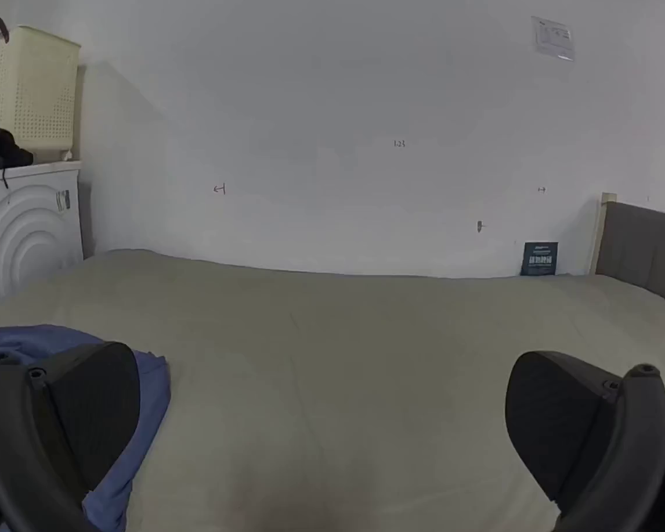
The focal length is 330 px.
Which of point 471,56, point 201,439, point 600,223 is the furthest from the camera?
point 600,223

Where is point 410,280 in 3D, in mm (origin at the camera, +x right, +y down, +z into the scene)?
(265, 54, 1112)

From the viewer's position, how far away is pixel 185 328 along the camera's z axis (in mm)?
701

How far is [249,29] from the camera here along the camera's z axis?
0.95m

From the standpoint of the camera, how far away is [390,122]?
3.461 ft

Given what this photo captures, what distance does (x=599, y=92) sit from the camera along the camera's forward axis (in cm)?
97.6

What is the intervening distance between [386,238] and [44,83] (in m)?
1.41

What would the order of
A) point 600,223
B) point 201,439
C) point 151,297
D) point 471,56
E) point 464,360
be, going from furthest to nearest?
point 600,223, point 471,56, point 151,297, point 464,360, point 201,439

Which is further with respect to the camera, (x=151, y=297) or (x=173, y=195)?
(x=173, y=195)

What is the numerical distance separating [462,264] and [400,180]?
0.41 m

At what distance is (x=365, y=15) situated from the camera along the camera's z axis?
927 mm

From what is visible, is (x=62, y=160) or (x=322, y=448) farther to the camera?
(x=62, y=160)

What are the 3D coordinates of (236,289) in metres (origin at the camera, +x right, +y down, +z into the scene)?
(-0.280, 0.075, 0.949)

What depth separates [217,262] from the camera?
1229 mm

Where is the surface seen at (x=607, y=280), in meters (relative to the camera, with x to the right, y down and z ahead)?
(1.067, 0.120, 1.010)

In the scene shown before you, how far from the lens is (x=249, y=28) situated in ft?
3.10

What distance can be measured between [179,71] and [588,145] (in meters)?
1.70

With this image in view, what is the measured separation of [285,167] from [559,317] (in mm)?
1009

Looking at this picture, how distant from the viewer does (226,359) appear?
0.62 meters

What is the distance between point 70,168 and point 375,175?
1.16 metres

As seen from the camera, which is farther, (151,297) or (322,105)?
(322,105)

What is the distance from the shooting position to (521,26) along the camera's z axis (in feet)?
2.99

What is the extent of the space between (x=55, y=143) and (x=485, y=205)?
1.68m
